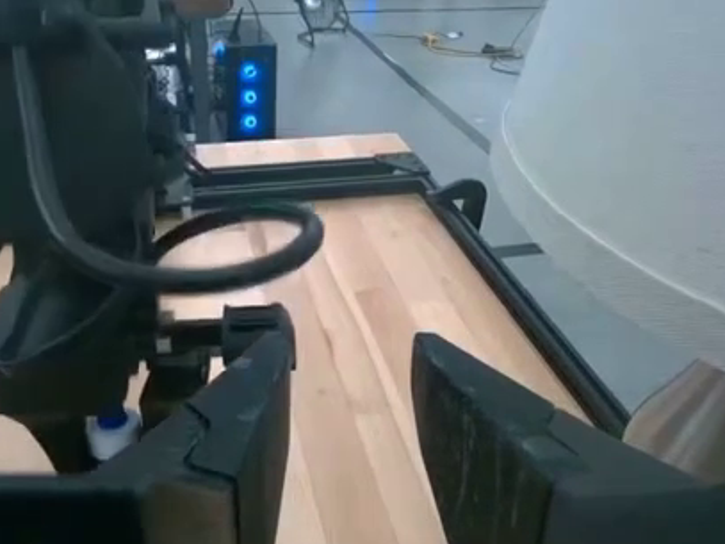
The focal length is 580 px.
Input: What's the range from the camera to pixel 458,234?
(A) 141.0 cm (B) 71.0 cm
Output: B
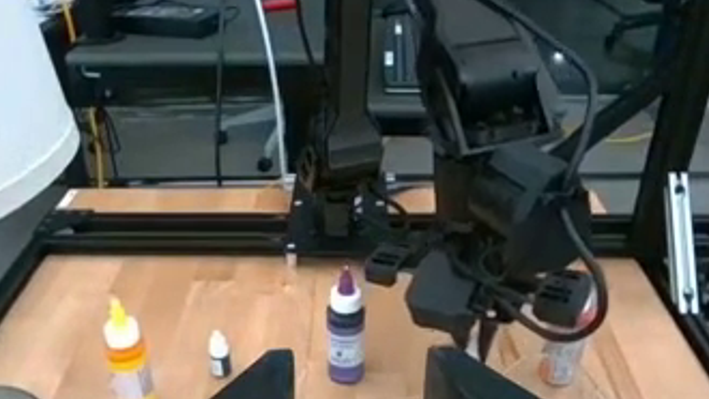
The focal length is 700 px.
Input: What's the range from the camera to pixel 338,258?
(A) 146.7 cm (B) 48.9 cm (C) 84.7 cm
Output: C
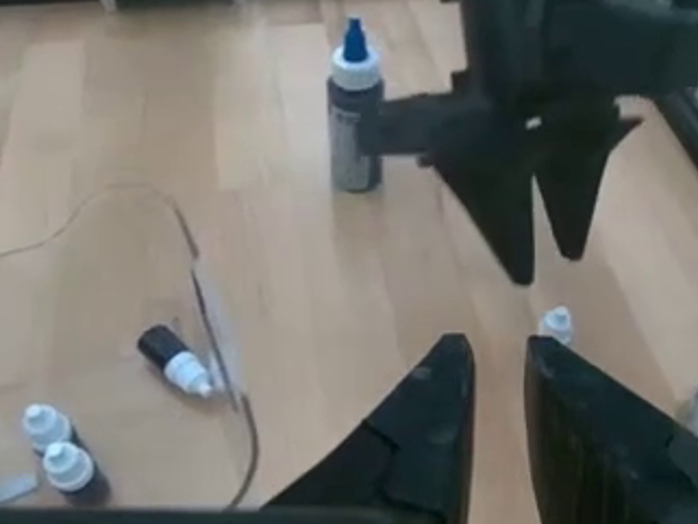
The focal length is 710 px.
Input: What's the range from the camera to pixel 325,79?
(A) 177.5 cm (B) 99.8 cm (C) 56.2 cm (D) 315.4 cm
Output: C
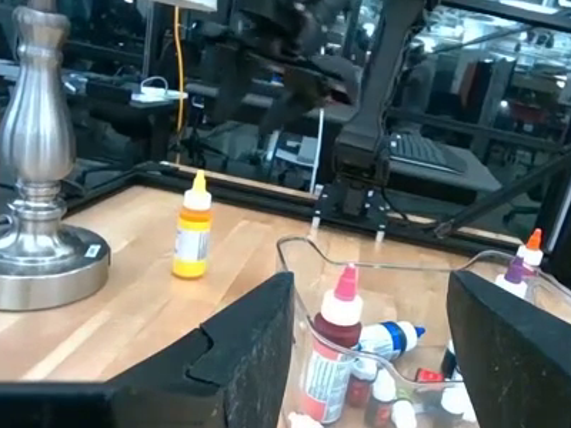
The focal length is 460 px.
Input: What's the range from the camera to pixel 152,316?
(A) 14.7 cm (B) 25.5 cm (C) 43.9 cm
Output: C
